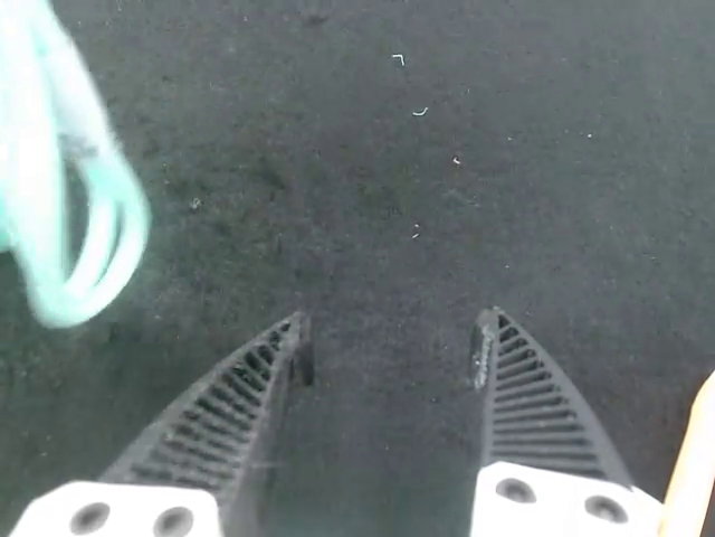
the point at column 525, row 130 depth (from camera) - 233 mm.
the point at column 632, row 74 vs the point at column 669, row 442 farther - The point at column 632, row 74.
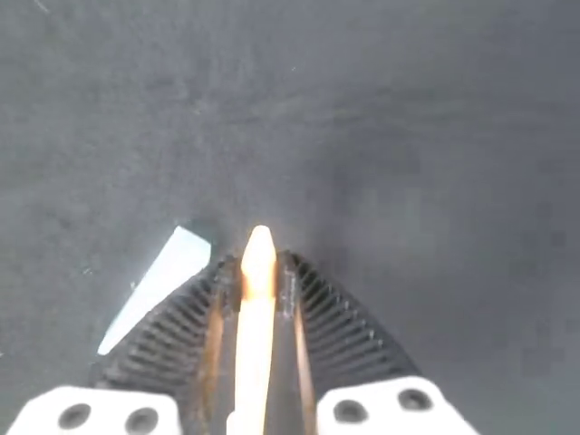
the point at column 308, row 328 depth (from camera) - 100 mm.
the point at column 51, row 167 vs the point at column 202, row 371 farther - The point at column 51, row 167.
